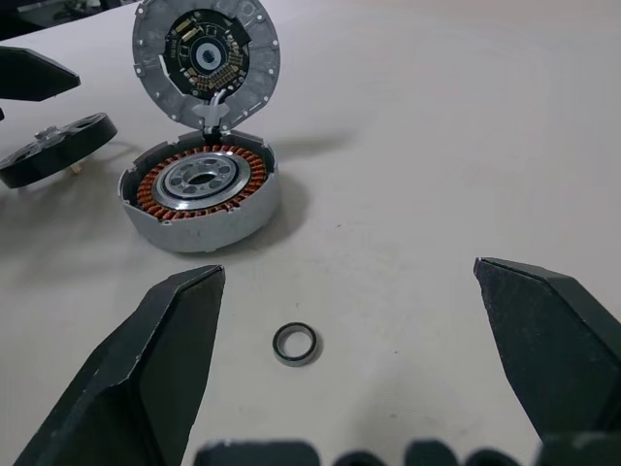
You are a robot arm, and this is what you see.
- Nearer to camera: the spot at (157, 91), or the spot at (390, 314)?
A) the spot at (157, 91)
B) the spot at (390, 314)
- B
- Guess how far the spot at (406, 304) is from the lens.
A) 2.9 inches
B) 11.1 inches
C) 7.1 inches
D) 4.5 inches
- C
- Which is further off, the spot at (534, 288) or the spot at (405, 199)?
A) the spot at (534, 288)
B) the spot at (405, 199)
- B
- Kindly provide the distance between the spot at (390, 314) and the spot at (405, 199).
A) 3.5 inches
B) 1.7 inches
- A
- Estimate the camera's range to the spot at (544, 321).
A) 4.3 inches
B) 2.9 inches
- B
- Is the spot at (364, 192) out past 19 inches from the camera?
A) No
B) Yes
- A
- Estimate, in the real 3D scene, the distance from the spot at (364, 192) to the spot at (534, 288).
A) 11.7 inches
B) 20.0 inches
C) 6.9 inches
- C
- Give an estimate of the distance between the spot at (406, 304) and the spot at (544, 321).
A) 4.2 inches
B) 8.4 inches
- A
